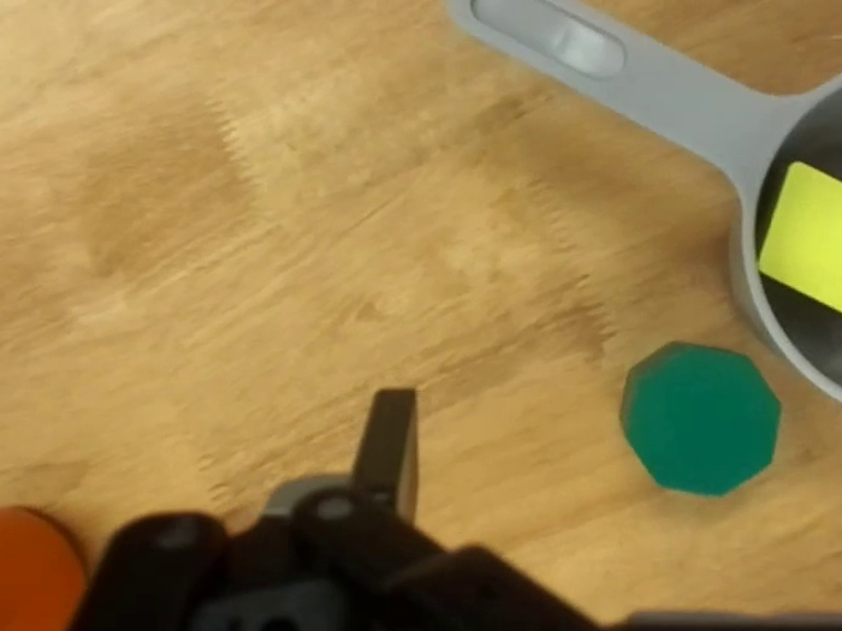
1. Is the green block at (699, 400) under 2.3 cm wide? (Y/N)
N
2. Toward which side of the frame must the handle be moved to get to the yellow block at (826, 238)? Say left or right.
right
3. Determine if the green block at (699, 400) sits right or left of the yellow block at (826, 238) in the picture.
left
4. To reach the handle in this image, which way should the yellow block at (826, 238) go vertically?
up
5. The handle remains still. In the picture, must the green block at (699, 400) travel down or up to get to it?
up
